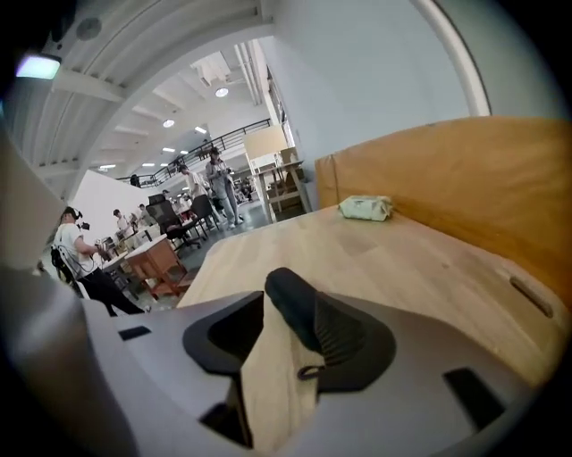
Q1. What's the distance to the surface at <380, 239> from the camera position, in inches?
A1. 11 in or so.

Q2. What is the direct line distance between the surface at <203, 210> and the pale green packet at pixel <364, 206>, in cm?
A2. Roughly 263 cm in a straight line.

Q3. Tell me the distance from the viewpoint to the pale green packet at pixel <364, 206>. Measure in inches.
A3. Somewhere near 15 in.

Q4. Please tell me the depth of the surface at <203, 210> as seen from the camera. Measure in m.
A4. 2.30 m or so.

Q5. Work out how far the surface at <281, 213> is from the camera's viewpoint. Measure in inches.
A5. Roughly 90 in.

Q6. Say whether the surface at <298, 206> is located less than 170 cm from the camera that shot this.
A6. no

